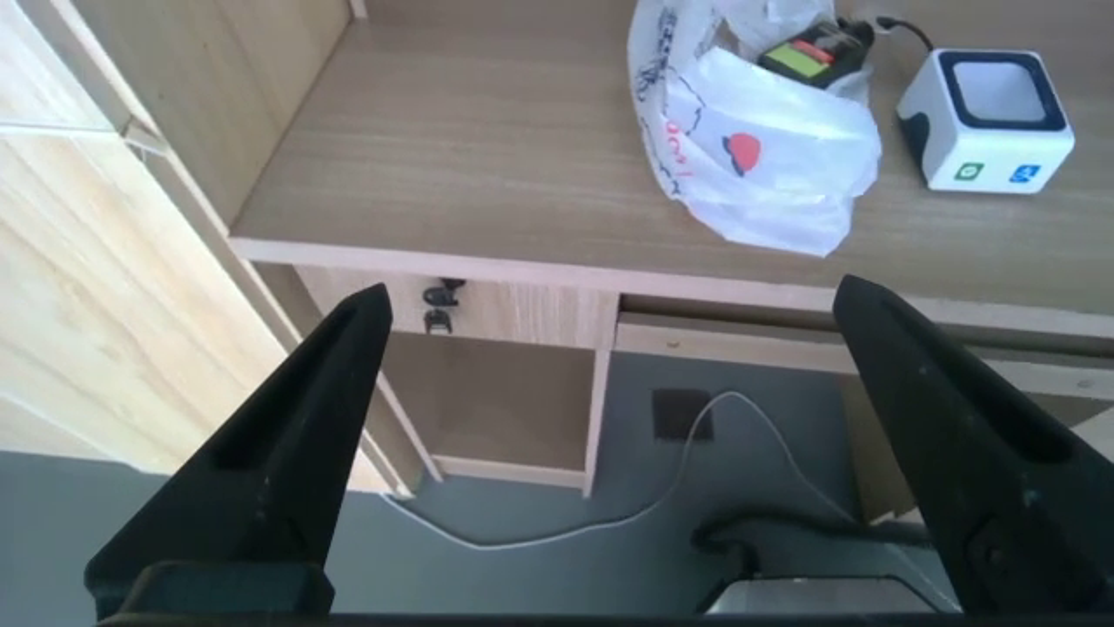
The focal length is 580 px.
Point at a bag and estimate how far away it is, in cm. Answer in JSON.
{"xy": [763, 145], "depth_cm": 37.0}
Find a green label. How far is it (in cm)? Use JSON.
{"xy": [968, 173], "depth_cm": 46.1}
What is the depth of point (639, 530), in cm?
99.7
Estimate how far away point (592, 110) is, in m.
0.537
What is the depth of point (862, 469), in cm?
102.2
